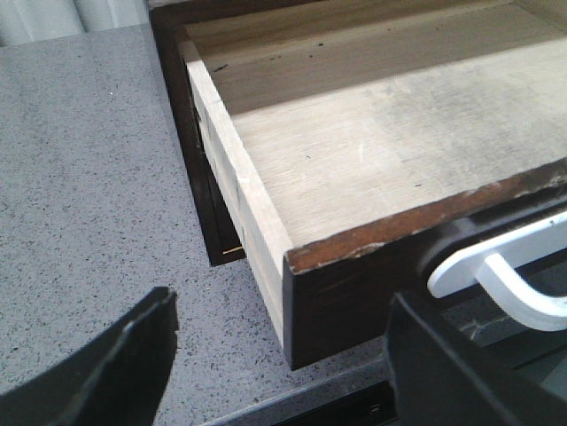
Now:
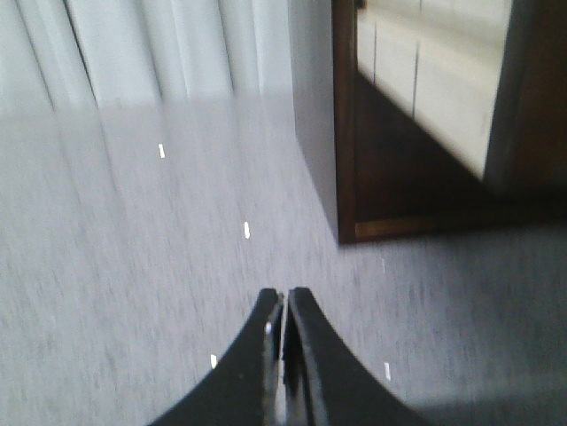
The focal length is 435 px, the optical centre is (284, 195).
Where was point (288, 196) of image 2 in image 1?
[163, 204]
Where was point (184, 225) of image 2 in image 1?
[69, 257]
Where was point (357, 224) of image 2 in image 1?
[224, 252]
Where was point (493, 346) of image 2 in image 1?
hidden
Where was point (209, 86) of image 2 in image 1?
[55, 27]
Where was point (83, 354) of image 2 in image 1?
out of view
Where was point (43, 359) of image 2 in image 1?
out of view
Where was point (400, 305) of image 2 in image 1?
[259, 324]
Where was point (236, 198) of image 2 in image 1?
[114, 212]
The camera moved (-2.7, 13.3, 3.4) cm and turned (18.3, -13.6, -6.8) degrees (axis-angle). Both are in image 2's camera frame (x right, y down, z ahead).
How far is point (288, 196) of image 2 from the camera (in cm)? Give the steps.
In image 1: (163, 204)
Lens distortion: small
Without the rotation = (163, 204) rotated by (-18.3, 13.6, 6.8) degrees = (258, 337)
Parallax in y = 337 − 196 = 141 px
Pixels from centre = 337 − 195 = 142 px
Depth = (focal length × move down − pixels from centre × move ahead) / parallax = (435 × 13.3 − 142 × 3.4) / 141 = (5785.5 − 482.8) / 141 = 5302.7 / 141 = 37.6 cm
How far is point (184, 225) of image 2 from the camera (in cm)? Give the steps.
In image 1: (69, 257)
Lens distortion: small
Without the rotation = (69, 257) rotated by (-18.3, 13.6, 6.8) degrees = (160, 377)
Parallax in y = 377 − 225 = 152 px
Pixels from centre = 377 − 195 = 182 px
Depth = (focal length × move down − pixels from centre × move ahead) / parallax = (435 × 13.3 − 182 × 3.4) / 152 = (5785.5 − 618.8) / 152 = 5166.7 / 152 = 34.0 cm
